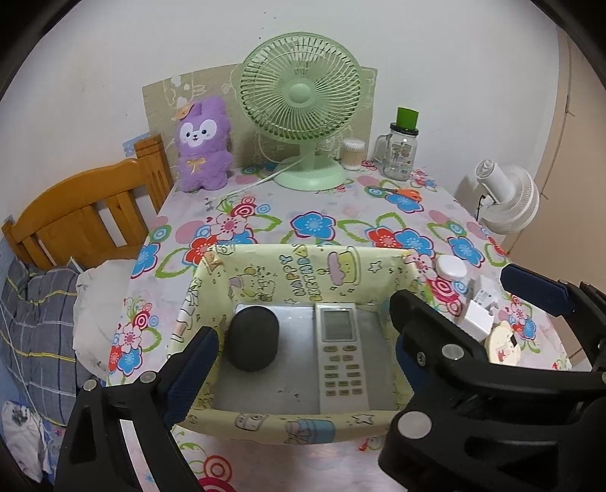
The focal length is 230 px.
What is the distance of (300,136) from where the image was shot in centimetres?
37.6

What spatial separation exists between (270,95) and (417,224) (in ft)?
1.146

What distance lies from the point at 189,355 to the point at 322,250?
15.0 centimetres

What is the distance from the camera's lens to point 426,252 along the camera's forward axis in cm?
35.1

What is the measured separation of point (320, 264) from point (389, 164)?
0.432 meters

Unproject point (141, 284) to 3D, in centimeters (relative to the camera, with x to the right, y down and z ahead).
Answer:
(-25.3, 3.1, 29.5)

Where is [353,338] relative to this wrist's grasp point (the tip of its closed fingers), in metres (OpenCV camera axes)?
(0.048, 0.038, 0.090)

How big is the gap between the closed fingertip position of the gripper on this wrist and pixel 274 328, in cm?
10.8

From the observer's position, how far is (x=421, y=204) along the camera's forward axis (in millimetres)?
458

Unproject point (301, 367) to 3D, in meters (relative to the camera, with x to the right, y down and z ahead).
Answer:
(-0.004, 0.105, 0.220)

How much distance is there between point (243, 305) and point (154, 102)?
0.550 m

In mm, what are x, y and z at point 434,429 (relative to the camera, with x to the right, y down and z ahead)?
(29, 36, 36)

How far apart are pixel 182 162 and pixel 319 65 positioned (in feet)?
1.155

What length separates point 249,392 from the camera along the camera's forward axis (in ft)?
0.653

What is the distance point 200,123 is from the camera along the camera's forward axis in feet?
1.330

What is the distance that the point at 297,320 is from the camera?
255mm

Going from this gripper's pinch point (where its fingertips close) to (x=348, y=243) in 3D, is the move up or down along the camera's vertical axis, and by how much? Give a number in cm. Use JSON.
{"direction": "up", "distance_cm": 6.8}

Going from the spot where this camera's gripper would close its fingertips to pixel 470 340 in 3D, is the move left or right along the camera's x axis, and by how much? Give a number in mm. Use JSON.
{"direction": "right", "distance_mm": 50}

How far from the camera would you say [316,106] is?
314 mm

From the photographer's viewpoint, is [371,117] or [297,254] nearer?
[297,254]

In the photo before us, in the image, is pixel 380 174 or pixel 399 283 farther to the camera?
pixel 380 174

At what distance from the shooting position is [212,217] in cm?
41.1

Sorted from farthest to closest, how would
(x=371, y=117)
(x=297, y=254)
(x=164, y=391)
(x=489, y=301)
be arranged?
1. (x=371, y=117)
2. (x=489, y=301)
3. (x=297, y=254)
4. (x=164, y=391)

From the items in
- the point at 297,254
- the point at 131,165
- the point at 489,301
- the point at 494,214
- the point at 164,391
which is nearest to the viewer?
the point at 164,391

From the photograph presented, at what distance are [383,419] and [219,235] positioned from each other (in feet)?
1.168

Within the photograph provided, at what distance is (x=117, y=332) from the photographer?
233 millimetres

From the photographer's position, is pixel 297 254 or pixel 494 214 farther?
pixel 494 214
